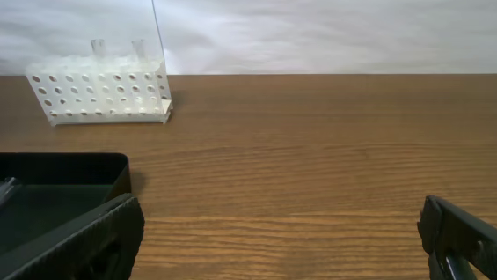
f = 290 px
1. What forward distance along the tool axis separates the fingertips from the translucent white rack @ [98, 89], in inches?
About 11.7 in.
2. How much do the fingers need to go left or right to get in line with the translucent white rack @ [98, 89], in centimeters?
My estimate is 29.1 cm to the left.
